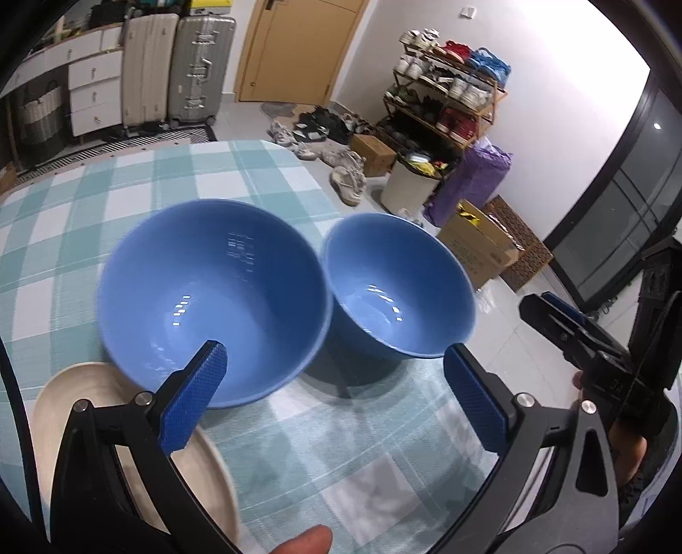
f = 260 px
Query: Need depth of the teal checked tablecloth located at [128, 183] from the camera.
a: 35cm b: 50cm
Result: a: 35cm
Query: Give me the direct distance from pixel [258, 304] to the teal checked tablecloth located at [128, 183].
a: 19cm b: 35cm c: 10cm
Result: b: 35cm
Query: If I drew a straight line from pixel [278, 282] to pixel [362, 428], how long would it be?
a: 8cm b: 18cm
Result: b: 18cm
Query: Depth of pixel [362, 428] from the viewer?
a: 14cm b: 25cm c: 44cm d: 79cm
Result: b: 25cm
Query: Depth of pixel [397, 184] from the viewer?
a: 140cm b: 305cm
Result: a: 140cm
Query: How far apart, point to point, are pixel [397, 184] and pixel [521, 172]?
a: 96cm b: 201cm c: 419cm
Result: a: 96cm
